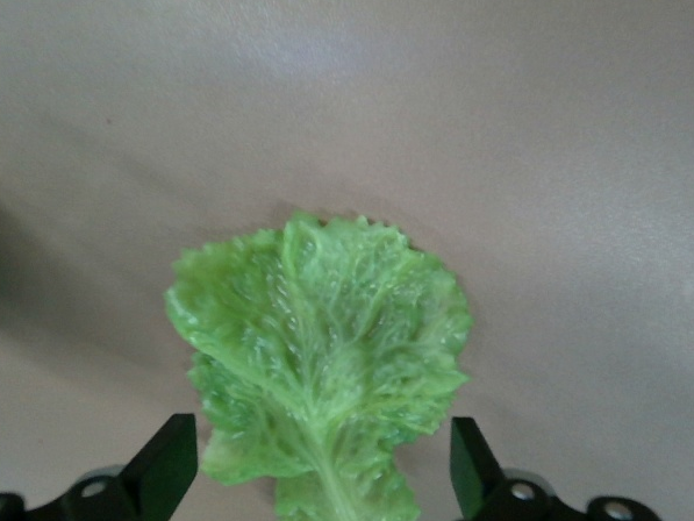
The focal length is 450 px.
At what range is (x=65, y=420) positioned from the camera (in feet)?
0.68

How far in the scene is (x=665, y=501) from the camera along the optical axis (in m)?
0.18

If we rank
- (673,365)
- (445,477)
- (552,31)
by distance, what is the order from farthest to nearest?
(445,477)
(673,365)
(552,31)

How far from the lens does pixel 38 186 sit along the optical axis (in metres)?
0.18

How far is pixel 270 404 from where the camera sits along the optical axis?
0.18 m

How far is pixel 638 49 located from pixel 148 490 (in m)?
0.20

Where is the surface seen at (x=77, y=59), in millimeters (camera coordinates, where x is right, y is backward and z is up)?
(-102, -172, 76)

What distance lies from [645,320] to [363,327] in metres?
0.11

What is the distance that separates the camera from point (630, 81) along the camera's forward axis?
6.04 inches

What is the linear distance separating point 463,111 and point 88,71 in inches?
5.58

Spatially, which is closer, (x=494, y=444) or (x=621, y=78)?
(x=621, y=78)

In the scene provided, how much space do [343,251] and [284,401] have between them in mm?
61

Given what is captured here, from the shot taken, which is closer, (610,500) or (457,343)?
(610,500)

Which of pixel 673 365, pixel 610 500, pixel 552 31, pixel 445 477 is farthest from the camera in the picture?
pixel 445 477

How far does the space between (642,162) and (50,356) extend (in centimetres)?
25.5

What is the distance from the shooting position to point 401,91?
162 millimetres

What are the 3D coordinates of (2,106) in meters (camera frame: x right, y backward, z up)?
(-0.135, -0.179, 0.061)

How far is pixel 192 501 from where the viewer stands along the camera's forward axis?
211mm

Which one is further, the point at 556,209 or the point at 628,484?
the point at 628,484

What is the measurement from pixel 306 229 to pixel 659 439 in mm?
167

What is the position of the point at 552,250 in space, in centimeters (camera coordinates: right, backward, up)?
(7.8, -16.8, 0.4)

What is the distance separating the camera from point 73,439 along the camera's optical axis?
8.28 inches

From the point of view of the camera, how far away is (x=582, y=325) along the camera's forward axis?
173 mm
